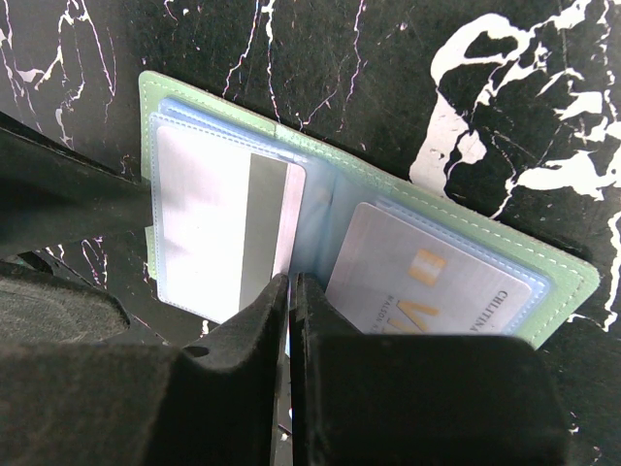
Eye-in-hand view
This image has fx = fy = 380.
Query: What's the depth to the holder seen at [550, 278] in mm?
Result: 101
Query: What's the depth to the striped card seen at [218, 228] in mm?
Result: 148
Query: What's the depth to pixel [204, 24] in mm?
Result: 123
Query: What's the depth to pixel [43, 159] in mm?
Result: 134
